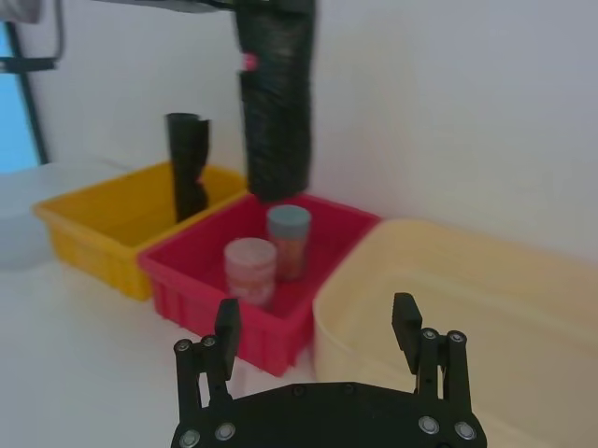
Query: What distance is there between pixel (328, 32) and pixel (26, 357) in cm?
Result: ~46 centimetres
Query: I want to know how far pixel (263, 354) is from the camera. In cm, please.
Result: ~32 centimetres
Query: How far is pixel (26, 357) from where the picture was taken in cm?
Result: ~33 centimetres
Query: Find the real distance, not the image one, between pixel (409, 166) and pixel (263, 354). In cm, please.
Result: ~28 centimetres
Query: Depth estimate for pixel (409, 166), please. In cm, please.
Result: ~45 centimetres
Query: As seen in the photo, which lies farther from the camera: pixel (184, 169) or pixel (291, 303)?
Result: pixel (184, 169)
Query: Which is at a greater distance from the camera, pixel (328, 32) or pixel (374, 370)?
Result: pixel (328, 32)
